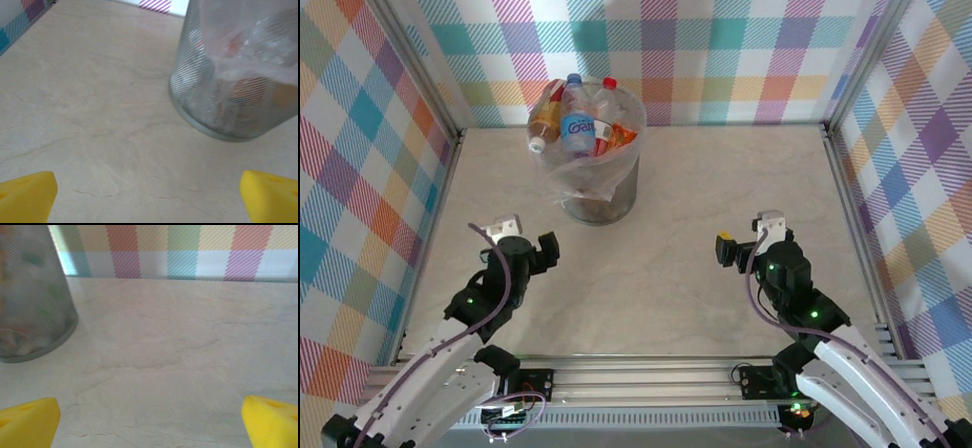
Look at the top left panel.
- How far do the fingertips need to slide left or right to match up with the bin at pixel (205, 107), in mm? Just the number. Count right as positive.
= +87
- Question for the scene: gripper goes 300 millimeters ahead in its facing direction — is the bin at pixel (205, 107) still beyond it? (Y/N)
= N
